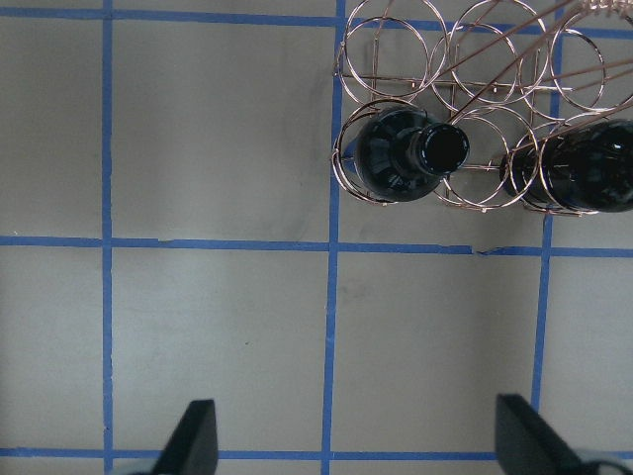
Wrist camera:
Depth-wise, along the approach, the bottle at (587, 162) lies in front of the fingers by 0.195 m.
Relative to the jaws, the side-to-side position of the bottle at (587, 162) is 0.192 m right.
